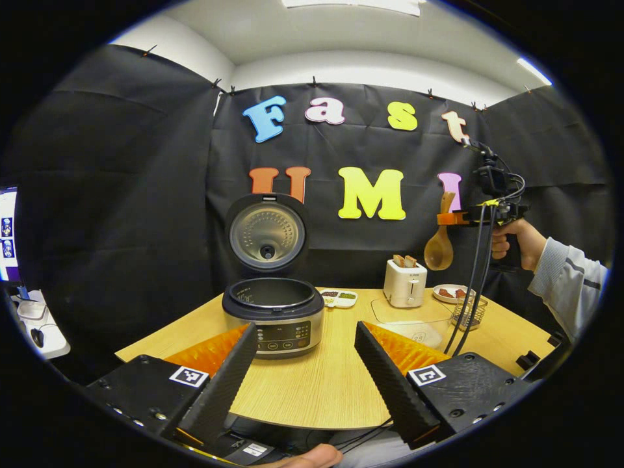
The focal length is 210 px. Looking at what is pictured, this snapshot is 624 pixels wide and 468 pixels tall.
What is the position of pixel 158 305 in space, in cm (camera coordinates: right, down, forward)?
(-71.1, 37.4, 71.4)

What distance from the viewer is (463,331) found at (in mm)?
409

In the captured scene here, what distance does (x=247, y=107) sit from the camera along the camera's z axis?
967 millimetres

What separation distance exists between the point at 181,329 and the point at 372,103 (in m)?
1.400

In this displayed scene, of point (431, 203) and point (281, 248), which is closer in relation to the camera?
point (281, 248)

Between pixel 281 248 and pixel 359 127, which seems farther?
pixel 359 127

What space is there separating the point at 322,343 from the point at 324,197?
722 millimetres

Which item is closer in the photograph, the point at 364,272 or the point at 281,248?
the point at 281,248

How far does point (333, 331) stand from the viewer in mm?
507

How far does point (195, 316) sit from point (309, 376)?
0.400m

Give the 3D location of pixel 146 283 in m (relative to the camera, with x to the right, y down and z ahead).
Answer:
(-0.728, 0.244, 0.672)

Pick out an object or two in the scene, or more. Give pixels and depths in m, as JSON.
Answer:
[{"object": "plate", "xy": [450, 293], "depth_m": 0.680}, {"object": "divided dish", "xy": [339, 298], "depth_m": 0.746}]

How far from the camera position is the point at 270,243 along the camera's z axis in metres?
0.556

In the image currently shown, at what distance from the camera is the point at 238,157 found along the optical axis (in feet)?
3.216

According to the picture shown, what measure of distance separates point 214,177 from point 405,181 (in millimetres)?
980

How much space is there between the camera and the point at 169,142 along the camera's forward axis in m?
0.712

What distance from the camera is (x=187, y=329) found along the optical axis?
43.0cm

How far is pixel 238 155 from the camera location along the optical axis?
98.0 cm
